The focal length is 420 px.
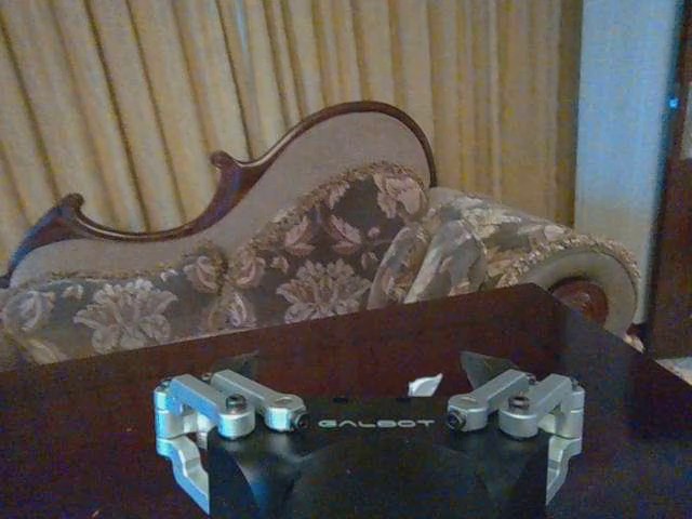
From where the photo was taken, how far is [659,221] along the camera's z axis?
1.503 metres

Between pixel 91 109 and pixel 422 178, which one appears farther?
pixel 91 109

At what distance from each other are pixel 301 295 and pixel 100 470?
42.17 inches

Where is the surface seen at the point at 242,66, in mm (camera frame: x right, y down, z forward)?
(-457, -904, 1937)

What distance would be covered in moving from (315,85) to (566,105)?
1324mm

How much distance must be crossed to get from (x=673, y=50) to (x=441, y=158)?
104.7 centimetres

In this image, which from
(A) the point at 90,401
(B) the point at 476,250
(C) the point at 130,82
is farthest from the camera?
(C) the point at 130,82

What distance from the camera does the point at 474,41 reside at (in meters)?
2.078

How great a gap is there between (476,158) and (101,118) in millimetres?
1869

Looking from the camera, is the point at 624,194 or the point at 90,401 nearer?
the point at 90,401

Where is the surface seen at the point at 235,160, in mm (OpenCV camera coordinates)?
(-404, -386, 1598)

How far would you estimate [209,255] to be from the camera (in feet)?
4.809

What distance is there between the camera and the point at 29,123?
1.892m

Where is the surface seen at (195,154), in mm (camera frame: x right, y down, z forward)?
(-710, -525, 2038)

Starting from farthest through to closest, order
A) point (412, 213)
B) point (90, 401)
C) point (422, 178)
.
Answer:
point (422, 178) > point (412, 213) > point (90, 401)

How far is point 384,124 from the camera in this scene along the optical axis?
1.591m

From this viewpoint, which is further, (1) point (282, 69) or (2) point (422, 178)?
(1) point (282, 69)

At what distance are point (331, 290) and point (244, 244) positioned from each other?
0.335m

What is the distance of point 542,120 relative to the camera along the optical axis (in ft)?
7.339

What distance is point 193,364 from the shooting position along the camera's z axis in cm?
44.2

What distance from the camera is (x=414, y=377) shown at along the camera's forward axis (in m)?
0.378

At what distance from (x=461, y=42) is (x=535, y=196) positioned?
0.913 meters

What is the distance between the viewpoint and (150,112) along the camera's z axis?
1949mm
